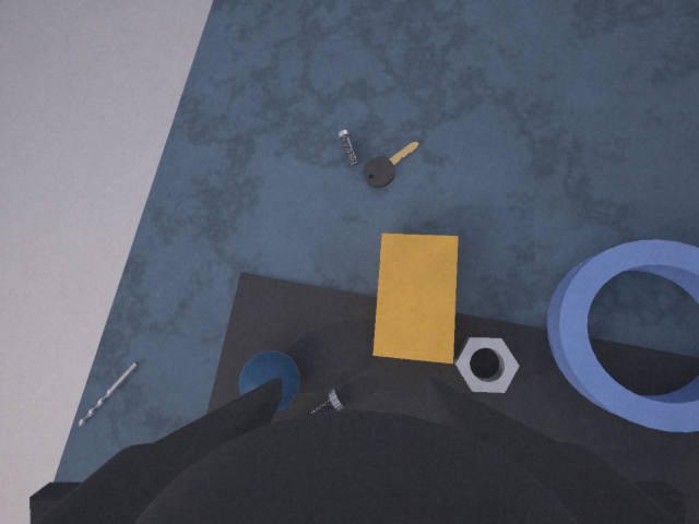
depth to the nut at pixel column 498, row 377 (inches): 9.1
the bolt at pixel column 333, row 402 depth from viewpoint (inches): 9.7
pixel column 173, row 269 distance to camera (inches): 12.0
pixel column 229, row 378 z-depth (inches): 10.9
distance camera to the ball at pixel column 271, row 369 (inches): 9.3
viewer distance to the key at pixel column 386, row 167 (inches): 11.1
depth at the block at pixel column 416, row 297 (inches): 9.3
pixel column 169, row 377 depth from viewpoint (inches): 11.4
